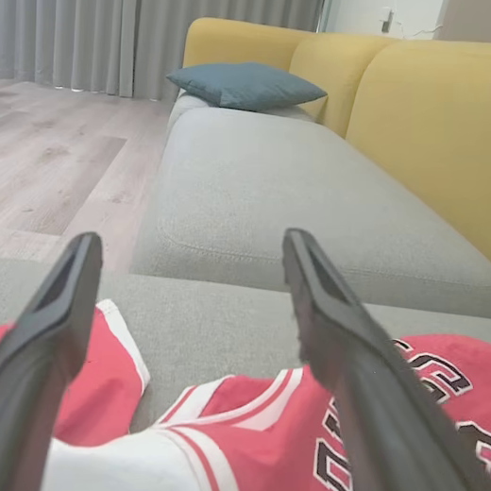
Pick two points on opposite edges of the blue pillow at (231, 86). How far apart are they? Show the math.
Physical size ≈ 54.3 cm
Endpoints: (179, 86), (317, 86)
Size in the image = 317 - 179 = 138 px
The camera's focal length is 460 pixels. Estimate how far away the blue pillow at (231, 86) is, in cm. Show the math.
Distance from the camera = focal length · physical size / size in the image = 460 · 54.3 / 138 = 181.0 cm
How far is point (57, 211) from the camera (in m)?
1.49
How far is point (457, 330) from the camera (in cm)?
45.2
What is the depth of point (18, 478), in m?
0.06
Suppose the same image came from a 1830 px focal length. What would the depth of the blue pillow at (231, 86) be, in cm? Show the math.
Distance from the camera = focal length · physical size / size in the image = 1830 · 54.3 / 138 = 720.1 cm
